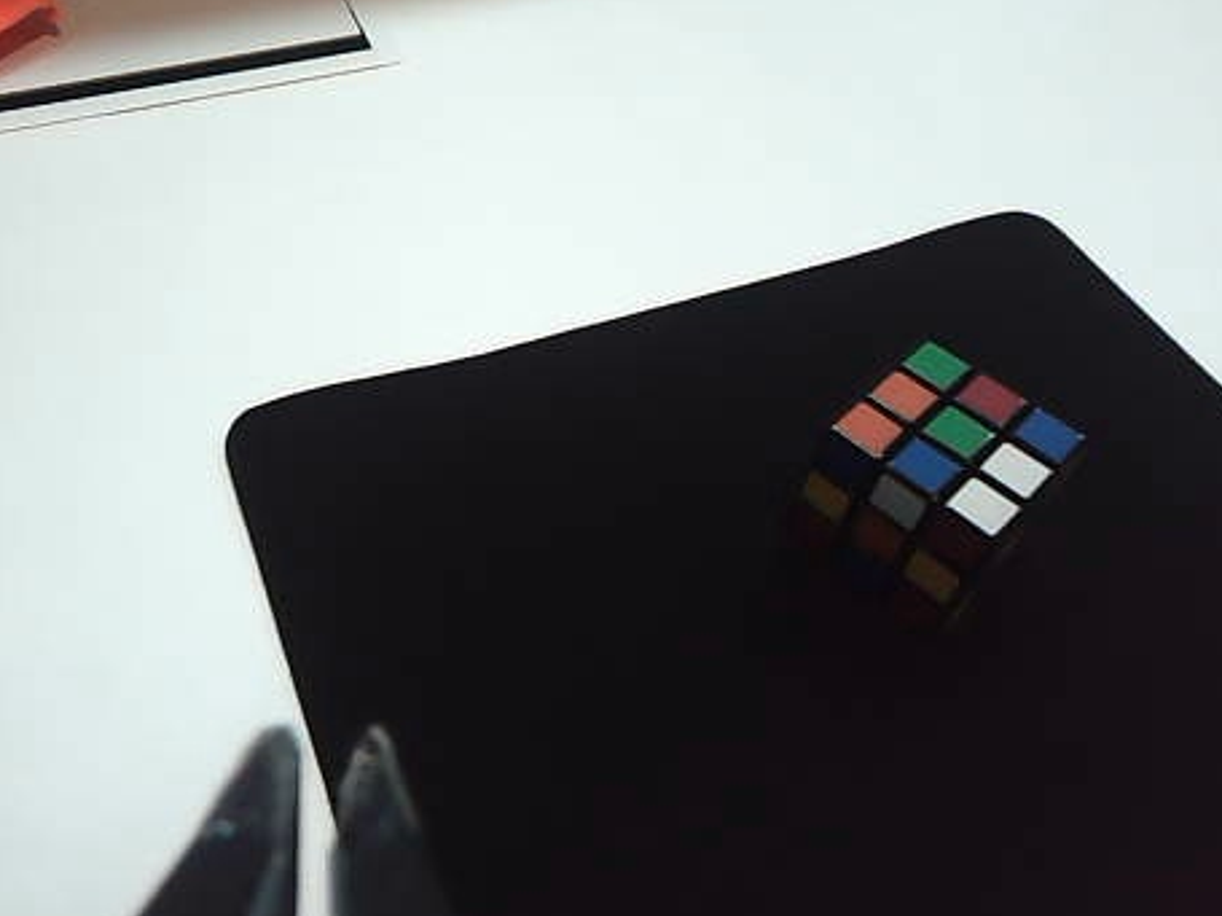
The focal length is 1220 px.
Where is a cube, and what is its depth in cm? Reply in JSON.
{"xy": [933, 471], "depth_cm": 36.2}
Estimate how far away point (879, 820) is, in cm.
34.8
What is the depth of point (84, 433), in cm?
43.7
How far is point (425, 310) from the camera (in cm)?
48.4
